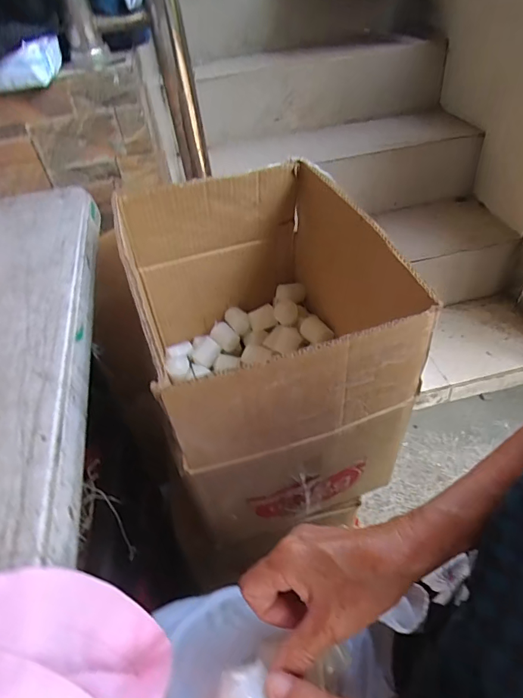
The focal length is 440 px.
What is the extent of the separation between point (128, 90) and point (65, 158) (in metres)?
0.149

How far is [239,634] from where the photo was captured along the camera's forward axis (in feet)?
1.228

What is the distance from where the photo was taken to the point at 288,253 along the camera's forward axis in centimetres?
73.9

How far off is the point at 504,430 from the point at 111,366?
95.1cm

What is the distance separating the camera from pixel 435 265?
1.261 m

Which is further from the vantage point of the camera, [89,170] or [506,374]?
[506,374]

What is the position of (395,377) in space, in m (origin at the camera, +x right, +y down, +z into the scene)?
(0.131, 0.028, 0.427)

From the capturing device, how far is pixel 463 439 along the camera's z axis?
3.597 feet

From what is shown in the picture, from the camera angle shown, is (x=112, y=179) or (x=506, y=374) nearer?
(x=112, y=179)

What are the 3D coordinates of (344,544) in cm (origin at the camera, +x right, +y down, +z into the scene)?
(5.3, 12.3, 27.8)

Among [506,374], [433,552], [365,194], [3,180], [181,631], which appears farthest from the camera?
[365,194]

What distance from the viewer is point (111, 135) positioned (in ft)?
2.309

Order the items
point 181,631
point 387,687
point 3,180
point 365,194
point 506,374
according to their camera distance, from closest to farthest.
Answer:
point 387,687
point 181,631
point 3,180
point 506,374
point 365,194

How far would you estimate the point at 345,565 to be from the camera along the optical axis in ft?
0.878

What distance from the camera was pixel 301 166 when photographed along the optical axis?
0.598 metres

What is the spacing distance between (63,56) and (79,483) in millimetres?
686

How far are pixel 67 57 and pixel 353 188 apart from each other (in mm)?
1040

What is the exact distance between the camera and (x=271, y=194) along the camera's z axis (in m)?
0.633

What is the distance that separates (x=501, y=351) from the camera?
1.209m

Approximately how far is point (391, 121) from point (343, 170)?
29.5 cm

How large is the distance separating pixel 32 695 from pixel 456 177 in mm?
1694

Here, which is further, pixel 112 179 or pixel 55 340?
pixel 112 179

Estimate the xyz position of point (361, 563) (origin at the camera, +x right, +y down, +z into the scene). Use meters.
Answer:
(0.060, 0.129, 0.266)
